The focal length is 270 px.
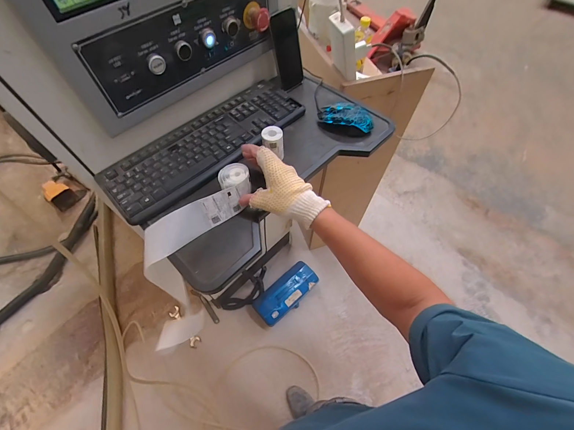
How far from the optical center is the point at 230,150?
553 millimetres

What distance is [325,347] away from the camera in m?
1.393

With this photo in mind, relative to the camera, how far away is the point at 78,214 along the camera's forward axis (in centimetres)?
165.7

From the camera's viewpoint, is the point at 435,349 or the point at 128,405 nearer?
the point at 435,349

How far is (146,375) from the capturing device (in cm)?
125.6

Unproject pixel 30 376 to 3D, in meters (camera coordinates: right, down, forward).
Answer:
(-1.248, 0.786, 1.335)

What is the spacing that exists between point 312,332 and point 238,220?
1.128 metres

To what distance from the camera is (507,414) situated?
19.9 centimetres

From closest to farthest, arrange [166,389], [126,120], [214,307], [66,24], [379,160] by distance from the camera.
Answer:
[66,24] → [126,120] → [379,160] → [166,389] → [214,307]

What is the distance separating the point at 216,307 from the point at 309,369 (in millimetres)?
564

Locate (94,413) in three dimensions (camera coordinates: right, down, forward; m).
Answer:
(-0.872, 0.900, 1.242)

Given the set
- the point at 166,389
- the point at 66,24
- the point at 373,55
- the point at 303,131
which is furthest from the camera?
the point at 373,55

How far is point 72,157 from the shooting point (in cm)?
48.1

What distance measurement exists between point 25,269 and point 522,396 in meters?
2.196

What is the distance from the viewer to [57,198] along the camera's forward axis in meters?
1.671

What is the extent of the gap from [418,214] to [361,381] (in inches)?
41.43

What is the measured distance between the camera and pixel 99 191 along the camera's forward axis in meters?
0.535

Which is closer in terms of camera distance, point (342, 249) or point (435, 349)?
point (435, 349)

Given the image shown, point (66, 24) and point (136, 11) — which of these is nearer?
point (66, 24)

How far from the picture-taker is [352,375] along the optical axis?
1.332 metres

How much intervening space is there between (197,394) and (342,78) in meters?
1.428

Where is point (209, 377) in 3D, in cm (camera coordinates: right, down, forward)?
(-37.2, 78.1, 131.3)

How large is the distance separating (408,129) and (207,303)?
1.975 m
